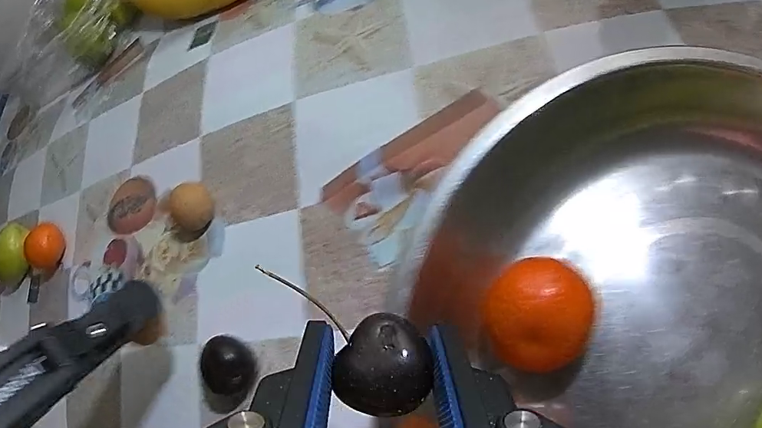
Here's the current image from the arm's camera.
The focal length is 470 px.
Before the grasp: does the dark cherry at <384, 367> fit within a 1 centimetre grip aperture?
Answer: No
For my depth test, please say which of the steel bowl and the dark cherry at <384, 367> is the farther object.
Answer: Comparing how far the steel bowl and the dark cherry at <384, 367> are from the camera, the farther is the steel bowl.
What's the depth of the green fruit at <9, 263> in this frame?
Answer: The distance between the camera and the green fruit at <9, 263> comes out to 29.4 centimetres.
